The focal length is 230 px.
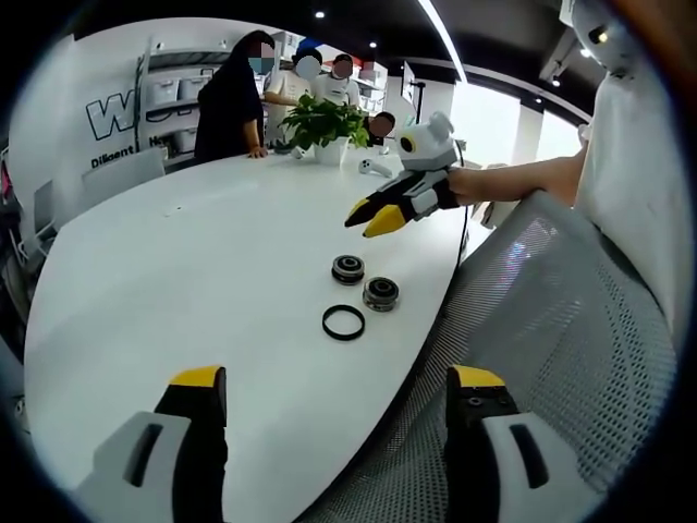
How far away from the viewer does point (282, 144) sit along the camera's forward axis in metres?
1.09

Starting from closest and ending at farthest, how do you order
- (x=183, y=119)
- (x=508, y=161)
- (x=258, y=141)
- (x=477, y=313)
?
1. (x=477, y=313)
2. (x=258, y=141)
3. (x=183, y=119)
4. (x=508, y=161)

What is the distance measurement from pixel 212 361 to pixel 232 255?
18.0 centimetres

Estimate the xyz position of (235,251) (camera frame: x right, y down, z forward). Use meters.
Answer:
(-0.167, -0.023, 0.328)

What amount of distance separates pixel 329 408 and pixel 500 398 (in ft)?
0.45

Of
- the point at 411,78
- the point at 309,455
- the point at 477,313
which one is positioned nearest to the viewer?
the point at 309,455

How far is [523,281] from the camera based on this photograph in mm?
187

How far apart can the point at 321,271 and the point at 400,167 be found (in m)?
0.95

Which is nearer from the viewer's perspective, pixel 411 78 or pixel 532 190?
pixel 532 190

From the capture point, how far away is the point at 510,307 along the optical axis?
183 mm

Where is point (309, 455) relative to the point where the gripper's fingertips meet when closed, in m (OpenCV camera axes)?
(-0.029, 0.081, 0.010)

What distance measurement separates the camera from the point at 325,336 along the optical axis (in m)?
0.22

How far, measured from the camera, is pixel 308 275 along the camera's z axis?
0.980 feet

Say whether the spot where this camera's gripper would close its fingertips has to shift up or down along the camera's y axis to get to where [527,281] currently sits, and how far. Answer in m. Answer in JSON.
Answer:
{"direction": "up", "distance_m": 0.043}

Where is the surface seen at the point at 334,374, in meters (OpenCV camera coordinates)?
(-0.008, 0.096, 0.189)

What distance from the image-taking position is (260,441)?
0.13m

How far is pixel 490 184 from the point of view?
10.73 inches

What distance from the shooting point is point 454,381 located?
0.09 metres

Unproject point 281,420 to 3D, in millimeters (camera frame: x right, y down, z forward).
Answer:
(-49, 121, 147)

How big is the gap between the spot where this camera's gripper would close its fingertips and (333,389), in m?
0.08

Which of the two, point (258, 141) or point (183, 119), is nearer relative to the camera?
point (258, 141)

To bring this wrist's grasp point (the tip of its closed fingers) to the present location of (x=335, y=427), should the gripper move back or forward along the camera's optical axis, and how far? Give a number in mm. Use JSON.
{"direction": "forward", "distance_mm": 32}

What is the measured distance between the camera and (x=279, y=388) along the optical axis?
0.17 m

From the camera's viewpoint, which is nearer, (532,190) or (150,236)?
(532,190)

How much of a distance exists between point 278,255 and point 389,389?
238 mm

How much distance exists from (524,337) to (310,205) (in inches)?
18.29

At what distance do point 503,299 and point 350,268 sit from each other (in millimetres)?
189
